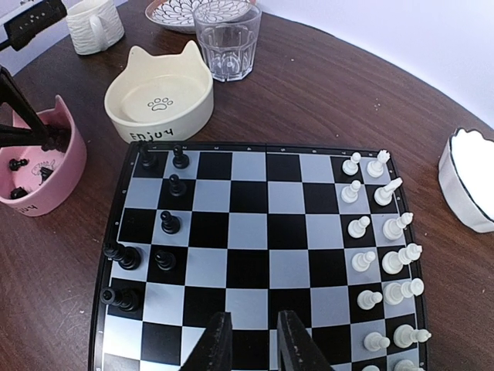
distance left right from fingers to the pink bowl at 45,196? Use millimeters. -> Left: 207 mm.
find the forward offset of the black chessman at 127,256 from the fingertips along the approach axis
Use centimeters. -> 8 cm.
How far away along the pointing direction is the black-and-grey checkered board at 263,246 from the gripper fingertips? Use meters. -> 0.10 m.
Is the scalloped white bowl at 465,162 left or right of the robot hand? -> Right.
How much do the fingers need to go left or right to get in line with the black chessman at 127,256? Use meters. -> Left: 0.10 m.
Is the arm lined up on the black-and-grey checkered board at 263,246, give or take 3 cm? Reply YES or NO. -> NO.
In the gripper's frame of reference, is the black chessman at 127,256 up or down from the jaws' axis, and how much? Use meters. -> Down: 0.04 m.
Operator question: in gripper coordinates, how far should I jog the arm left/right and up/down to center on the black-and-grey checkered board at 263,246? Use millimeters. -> Right: 8 mm, then down: 41 mm.
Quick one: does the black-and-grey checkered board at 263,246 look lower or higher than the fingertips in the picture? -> Higher.
